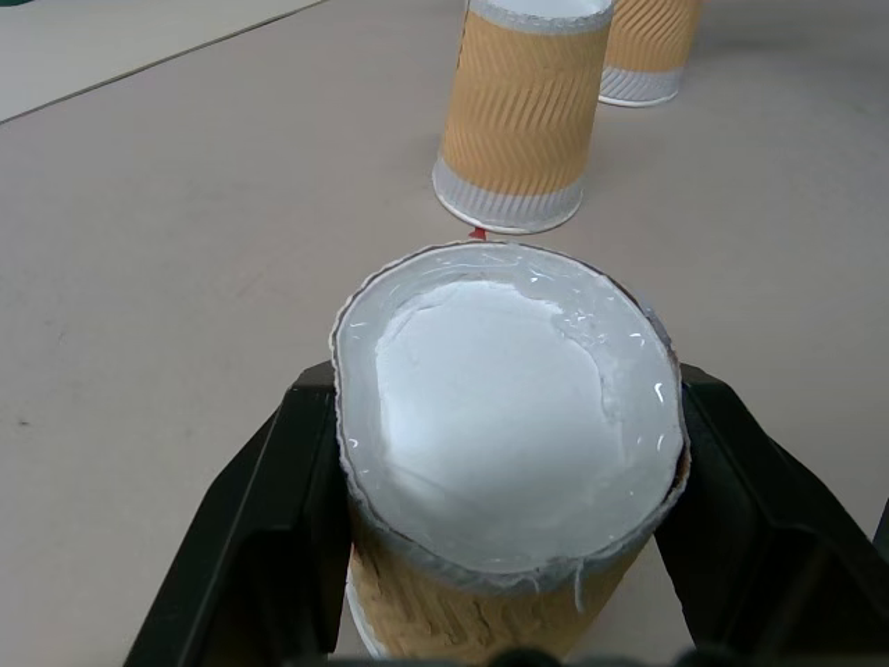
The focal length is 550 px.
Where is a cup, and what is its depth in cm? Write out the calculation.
Pixel: (509, 416)
Edge pixels: (341, 460), (687, 439)
Size in the image = sqrt((687 - 341)^2 + (460 - 439)^2) = 347 px
True size: about 4.4 cm
Depth = focal length * true size / size in the image = 550 * 4.4 / 347 = 7.0 cm
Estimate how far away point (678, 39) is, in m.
0.287
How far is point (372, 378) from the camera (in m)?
0.075
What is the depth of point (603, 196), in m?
0.251
